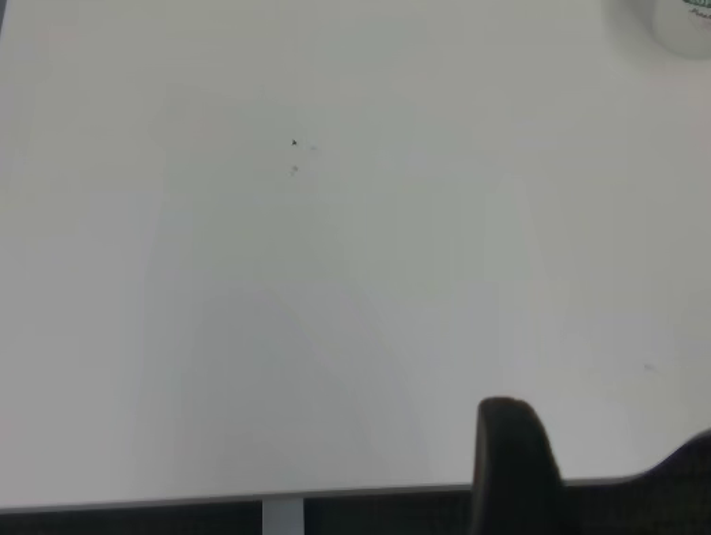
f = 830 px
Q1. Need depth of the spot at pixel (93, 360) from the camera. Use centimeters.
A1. 50.5

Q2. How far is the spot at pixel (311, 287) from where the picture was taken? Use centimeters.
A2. 52.0

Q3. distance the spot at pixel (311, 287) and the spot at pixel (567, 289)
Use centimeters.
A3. 15.7

